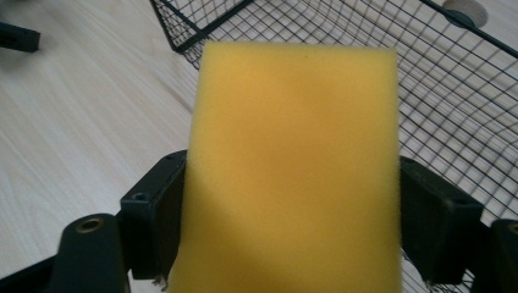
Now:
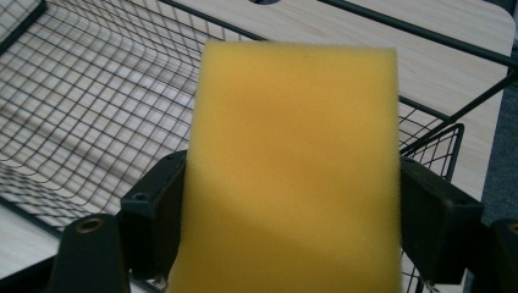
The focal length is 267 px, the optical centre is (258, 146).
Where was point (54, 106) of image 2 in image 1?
hidden
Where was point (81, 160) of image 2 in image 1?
hidden
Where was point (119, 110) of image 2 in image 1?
hidden
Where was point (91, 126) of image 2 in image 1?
hidden
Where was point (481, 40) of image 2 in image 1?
out of view
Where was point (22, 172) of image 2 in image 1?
hidden
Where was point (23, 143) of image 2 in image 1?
hidden
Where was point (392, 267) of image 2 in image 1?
on the gripper
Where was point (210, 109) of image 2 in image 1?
moved
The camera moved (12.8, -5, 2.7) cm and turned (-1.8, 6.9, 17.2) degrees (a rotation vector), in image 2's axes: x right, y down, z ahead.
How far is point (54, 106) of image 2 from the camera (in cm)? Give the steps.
Same point in image 1: hidden, so can't triangulate
Depth: about 23.9 cm
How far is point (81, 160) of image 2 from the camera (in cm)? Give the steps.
Same point in image 1: hidden, so can't triangulate
Depth: about 22.3 cm
